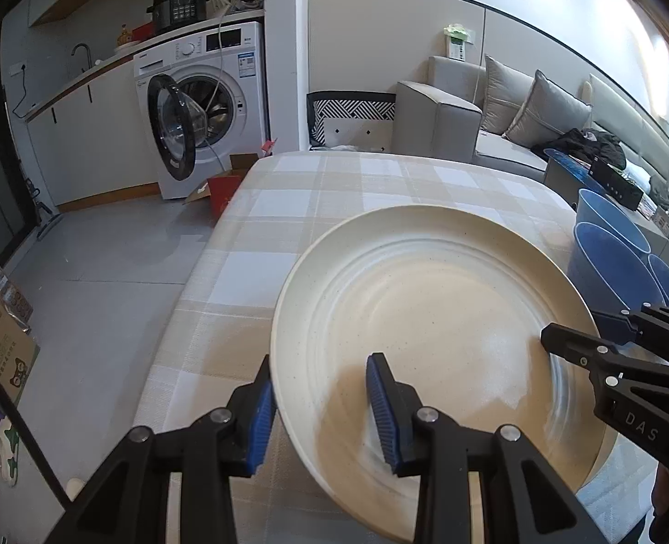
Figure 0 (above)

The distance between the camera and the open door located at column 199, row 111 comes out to 85 centimetres.
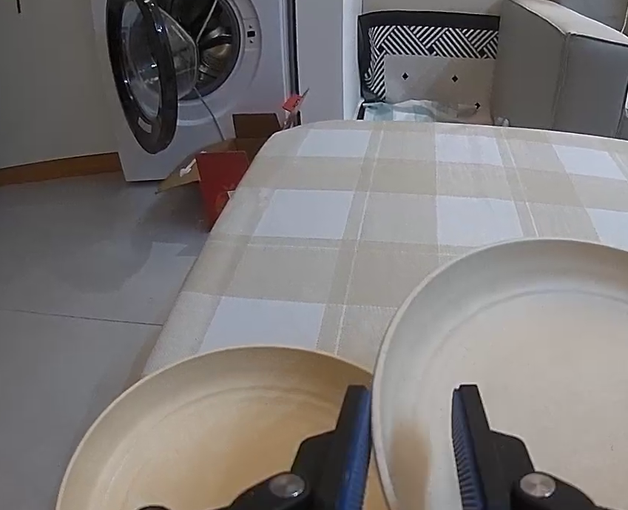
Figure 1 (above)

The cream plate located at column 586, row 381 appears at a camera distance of 15 centimetres.
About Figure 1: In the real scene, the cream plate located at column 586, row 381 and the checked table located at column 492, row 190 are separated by 29 centimetres, point to point.
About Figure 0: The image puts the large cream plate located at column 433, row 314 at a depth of 15 centimetres.
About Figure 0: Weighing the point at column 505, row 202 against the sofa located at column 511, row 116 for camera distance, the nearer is the point at column 505, row 202.
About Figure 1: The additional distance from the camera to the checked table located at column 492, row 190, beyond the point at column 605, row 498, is 29 centimetres.
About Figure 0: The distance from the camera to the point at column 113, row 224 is 117 centimetres.
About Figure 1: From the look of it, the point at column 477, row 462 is 8 centimetres from the camera.
